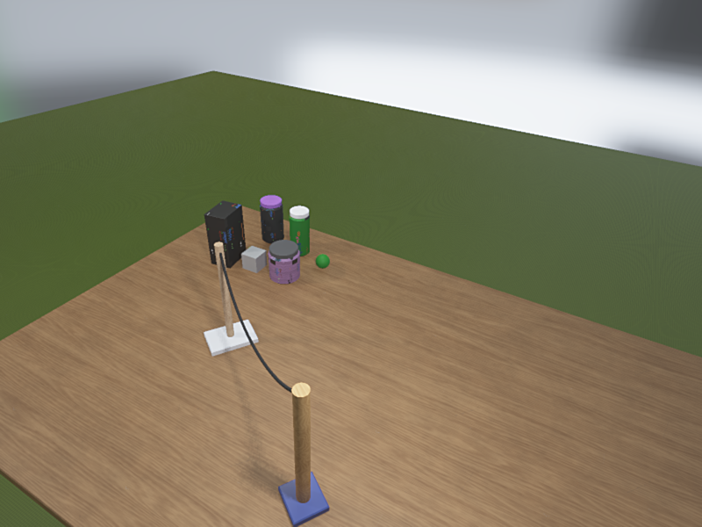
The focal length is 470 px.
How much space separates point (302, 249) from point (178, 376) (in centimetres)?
53.6

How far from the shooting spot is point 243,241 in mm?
1396

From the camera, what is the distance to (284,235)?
1.52 metres

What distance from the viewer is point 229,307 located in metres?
1.06

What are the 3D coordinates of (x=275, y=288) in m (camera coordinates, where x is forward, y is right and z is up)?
(1.290, -0.208, -0.069)

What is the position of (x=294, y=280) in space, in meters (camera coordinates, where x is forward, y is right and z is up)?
(1.308, -0.159, -0.048)

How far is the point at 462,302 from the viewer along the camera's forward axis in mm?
1277

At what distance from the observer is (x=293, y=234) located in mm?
1380

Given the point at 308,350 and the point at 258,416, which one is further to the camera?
the point at 308,350

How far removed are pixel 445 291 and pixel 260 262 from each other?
535 mm

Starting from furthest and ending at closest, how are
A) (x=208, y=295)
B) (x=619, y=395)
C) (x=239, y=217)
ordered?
(x=239, y=217), (x=208, y=295), (x=619, y=395)

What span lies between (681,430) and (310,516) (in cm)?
77.6

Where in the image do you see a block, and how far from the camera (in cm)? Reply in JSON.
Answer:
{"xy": [254, 259], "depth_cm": 132.2}

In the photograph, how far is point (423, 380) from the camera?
103.9 cm

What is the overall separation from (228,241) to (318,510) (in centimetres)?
77.3

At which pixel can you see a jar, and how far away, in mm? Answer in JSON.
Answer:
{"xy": [271, 219], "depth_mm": 1422}

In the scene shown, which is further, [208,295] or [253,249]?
[253,249]

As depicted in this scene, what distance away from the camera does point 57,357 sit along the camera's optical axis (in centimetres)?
104.5

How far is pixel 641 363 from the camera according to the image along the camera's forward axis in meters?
1.12
